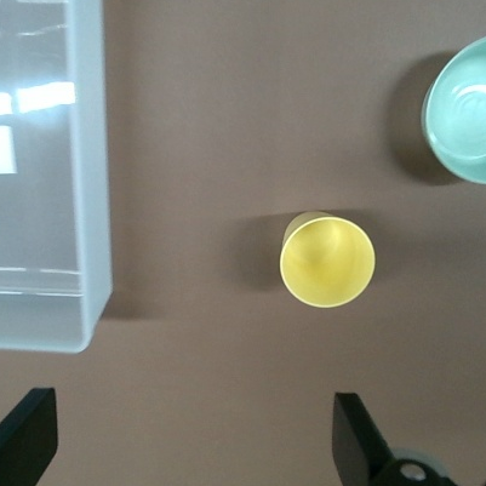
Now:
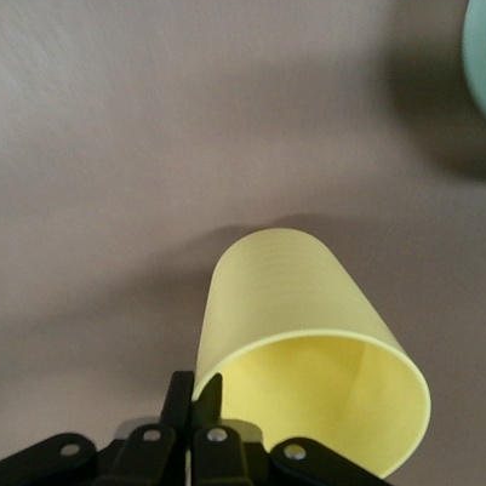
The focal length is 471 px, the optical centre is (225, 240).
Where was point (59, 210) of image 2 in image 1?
[223, 181]
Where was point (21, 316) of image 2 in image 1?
[194, 234]
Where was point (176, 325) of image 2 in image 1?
[271, 246]
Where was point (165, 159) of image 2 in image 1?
[277, 161]
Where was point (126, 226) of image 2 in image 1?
[254, 192]
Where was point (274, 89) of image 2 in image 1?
[332, 132]
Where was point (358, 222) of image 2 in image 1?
[368, 200]
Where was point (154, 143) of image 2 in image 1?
[273, 153]
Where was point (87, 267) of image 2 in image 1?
[232, 211]
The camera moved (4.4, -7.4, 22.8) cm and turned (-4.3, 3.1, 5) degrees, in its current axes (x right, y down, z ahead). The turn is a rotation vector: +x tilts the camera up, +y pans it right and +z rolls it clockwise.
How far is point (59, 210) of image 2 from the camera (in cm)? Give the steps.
Same point in image 1: (223, 181)
Lens distortion: small
Corrected for the turn = (223, 181) rotated by (4.3, -3.1, -5) degrees = (191, 146)
Disparity in x = 191 − 59 = 132 px
Pixels from centre = 191 − 225 = -34 px
Depth = (focal length × move right − pixels from centre × move ahead) ÷ disparity = (471 × 4.4 − (-34) × 22.8) ÷ 132 = (2072.4 − (-775.2)) ÷ 132 = 2847.6 ÷ 132 = 21.6 cm
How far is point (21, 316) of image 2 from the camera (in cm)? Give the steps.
Same point in image 1: (194, 234)
Lens distortion: small
Corrected for the turn = (194, 234) rotated by (4.3, -3.1, -5) degrees = (166, 202)
Disparity in x = 166 − 21 = 145 px
Pixels from centre = 166 − 225 = -59 px
Depth = (focal length × move right − pixels from centre × move ahead) ÷ disparity = (471 × 4.4 − (-59) × 22.8) ÷ 145 = (2072.4 − (-1345.2)) ÷ 145 = 3417.6 ÷ 145 = 23.6 cm
